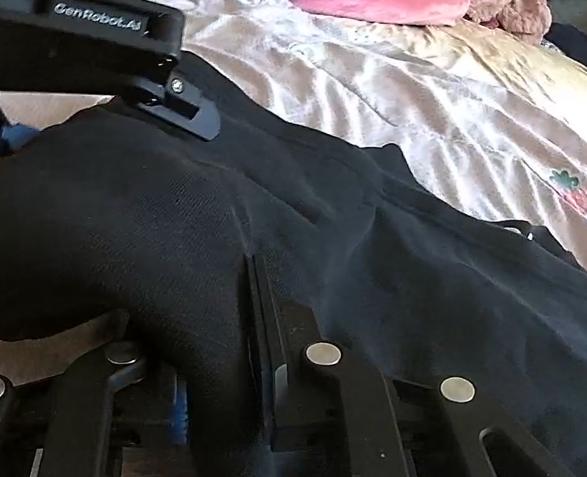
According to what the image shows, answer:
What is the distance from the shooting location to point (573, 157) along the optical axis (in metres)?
0.442

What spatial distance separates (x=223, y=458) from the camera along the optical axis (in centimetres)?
9.9

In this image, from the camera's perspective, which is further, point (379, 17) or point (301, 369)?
point (379, 17)

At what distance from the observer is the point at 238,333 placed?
0.305 feet

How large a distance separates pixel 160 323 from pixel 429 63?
530 millimetres

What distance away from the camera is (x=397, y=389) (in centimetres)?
8.2

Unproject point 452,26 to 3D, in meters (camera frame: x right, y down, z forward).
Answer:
(0.450, -0.543, 1.037)

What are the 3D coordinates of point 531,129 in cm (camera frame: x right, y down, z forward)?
(28.8, -11.4, 45.9)

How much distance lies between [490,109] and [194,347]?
45.4 cm

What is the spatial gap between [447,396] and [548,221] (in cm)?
31.0

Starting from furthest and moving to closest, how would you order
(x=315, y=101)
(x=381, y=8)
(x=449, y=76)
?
(x=381, y=8) → (x=449, y=76) → (x=315, y=101)

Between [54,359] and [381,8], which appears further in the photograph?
[381,8]

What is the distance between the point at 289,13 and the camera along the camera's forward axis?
563mm

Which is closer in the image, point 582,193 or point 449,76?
point 582,193

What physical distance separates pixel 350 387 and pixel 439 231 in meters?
0.187

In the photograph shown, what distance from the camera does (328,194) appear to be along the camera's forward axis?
8.96 inches

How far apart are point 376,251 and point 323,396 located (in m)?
0.140

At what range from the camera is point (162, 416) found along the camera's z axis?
0.071 metres

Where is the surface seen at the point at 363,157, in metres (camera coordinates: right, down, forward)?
(0.043, -0.047, 0.261)

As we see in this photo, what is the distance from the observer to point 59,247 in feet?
0.268

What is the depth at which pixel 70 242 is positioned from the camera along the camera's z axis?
8.2 cm

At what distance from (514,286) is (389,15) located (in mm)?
764

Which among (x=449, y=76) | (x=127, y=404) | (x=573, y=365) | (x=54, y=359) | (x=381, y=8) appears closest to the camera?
(x=127, y=404)
